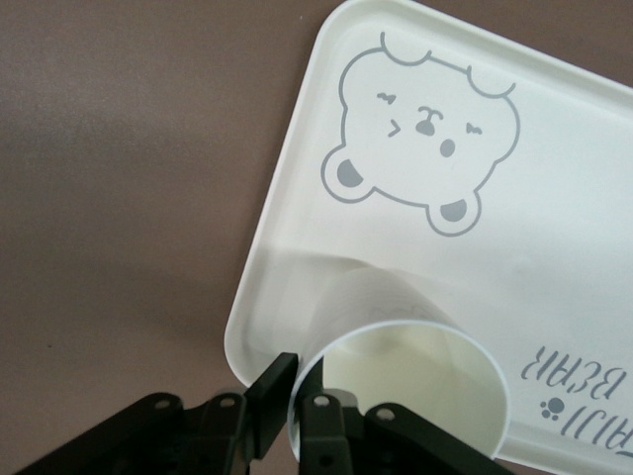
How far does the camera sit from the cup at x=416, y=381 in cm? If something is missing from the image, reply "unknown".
19.2
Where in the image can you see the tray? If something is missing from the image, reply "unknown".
x=554, y=277
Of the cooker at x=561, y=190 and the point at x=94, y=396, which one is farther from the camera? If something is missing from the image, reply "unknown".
unknown
